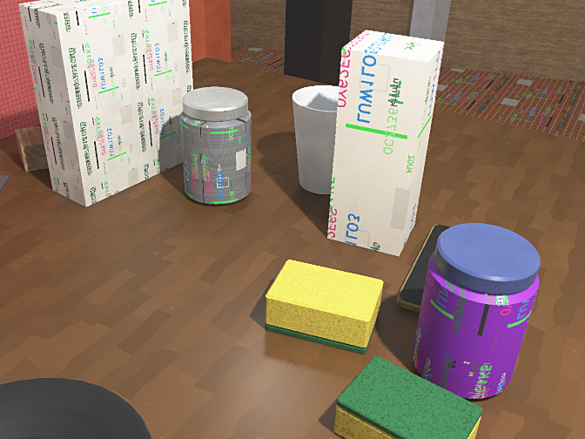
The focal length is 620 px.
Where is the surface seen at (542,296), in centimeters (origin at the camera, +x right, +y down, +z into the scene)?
(24.2, 7.4, 59.3)

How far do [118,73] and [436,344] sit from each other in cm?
44.3

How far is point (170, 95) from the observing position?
0.751 m

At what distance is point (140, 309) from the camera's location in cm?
55.9

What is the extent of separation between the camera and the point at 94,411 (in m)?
0.441

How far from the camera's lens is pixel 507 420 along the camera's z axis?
46.2 centimetres

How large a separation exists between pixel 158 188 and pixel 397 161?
30.4 centimetres

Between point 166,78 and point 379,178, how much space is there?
29.4 cm

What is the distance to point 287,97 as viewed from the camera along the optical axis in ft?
3.386

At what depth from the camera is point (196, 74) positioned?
43.70 inches

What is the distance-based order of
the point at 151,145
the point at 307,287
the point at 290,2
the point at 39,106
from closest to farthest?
the point at 307,287 < the point at 39,106 < the point at 151,145 < the point at 290,2

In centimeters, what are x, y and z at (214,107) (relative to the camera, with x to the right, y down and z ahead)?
(-8.2, -11.8, 65.9)

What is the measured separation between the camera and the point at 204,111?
0.657 meters

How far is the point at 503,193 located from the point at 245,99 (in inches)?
13.48

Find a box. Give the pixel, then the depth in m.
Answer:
(381, 138), 0.587 m

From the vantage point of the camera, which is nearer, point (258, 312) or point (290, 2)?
point (258, 312)

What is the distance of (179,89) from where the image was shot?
0.761 meters

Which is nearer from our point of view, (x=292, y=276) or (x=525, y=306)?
(x=525, y=306)

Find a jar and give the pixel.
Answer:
(475, 308)
